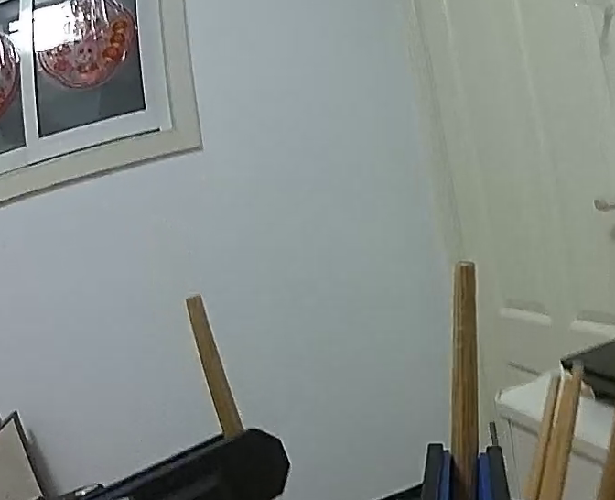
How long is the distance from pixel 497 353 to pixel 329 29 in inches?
43.23

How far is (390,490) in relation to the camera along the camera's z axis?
1.690 meters

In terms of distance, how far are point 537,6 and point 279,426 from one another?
1311 millimetres

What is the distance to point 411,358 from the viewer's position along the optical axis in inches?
66.96

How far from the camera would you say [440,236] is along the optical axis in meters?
1.717

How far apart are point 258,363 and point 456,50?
1.030m

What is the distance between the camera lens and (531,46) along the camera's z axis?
113.5cm

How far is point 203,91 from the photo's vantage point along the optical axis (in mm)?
1589

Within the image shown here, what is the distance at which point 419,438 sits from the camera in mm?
1708

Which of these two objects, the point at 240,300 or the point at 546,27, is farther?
the point at 240,300

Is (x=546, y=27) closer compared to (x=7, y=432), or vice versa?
(x=546, y=27)

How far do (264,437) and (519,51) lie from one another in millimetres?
1250

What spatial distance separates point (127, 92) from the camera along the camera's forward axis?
1.626m

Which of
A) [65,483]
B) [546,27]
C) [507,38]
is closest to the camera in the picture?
[546,27]

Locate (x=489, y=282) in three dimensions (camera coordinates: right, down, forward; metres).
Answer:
(0.504, 0.088, 1.521)

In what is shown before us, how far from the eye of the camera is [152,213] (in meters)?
1.562

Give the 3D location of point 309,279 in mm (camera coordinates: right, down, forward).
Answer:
(7, 85, 1642)
